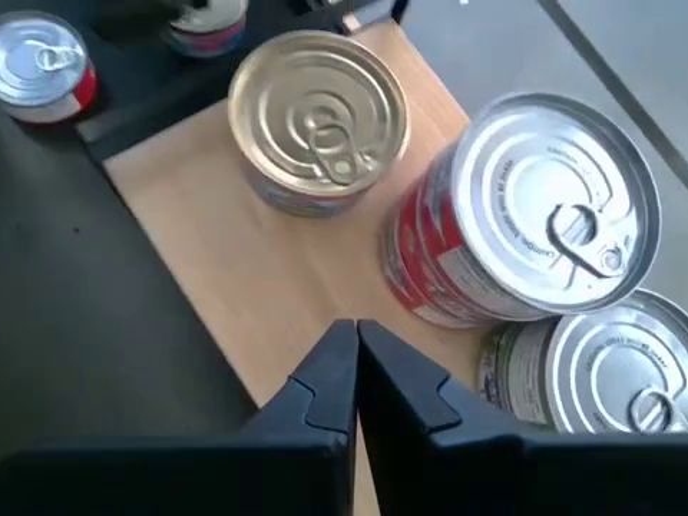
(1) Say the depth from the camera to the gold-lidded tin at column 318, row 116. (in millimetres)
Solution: approx. 220 mm
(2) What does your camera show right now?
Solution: Your black gripper fingers are over a light wooden board with pull-tab cans standing on and around it.
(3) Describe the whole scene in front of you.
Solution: You are looking down at a light wooden board on a dark grey surface, with several pull-tab cans around it. One can has a gold lid, while others on the right have silver lids, and more cans are partly in view near the top left. The dark fingers of your gripper reach in from the bottom of the view.
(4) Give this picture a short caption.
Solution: Pull-tab cans on a wooden board, seen past a robot's gripper.
